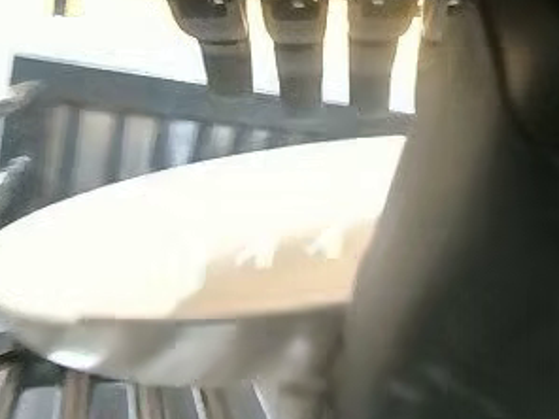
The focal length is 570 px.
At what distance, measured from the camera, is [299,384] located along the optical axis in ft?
0.312

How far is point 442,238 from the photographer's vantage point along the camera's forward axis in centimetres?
5.7

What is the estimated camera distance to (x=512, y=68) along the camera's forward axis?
4.7cm

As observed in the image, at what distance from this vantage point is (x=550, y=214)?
0.048 m

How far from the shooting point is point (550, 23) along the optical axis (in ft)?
0.148

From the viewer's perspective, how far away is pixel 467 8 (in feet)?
0.181

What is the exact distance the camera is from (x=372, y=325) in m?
0.071

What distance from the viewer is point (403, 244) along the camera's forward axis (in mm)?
63
